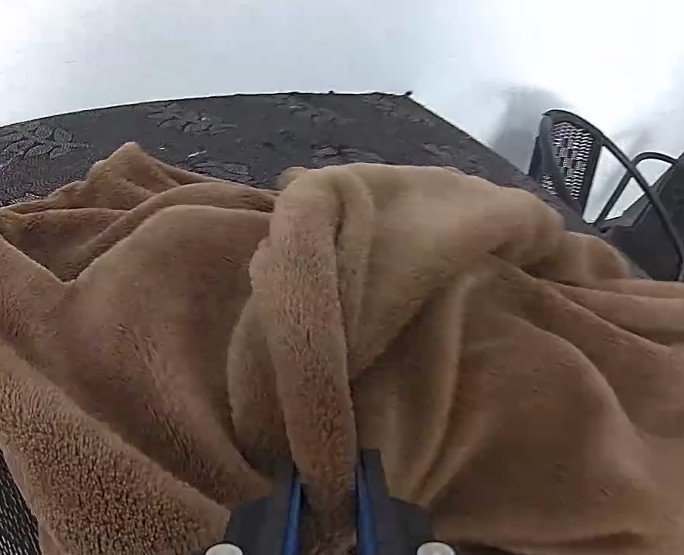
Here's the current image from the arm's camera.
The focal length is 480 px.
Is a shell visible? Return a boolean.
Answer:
false
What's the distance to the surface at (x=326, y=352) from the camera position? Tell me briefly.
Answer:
Roughly 11.4cm from the viewpoint.
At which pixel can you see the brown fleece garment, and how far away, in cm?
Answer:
(x=491, y=320), 17.5cm
